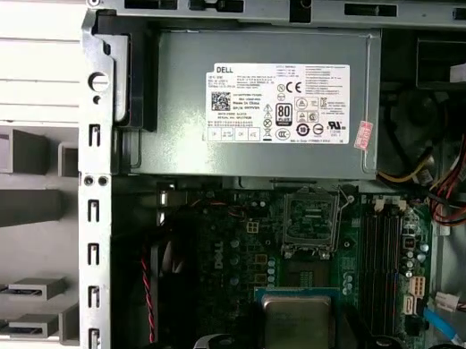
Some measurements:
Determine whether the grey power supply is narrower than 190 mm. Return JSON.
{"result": true}
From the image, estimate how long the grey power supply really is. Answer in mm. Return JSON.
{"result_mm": 118}
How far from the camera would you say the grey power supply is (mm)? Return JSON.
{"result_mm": 191}
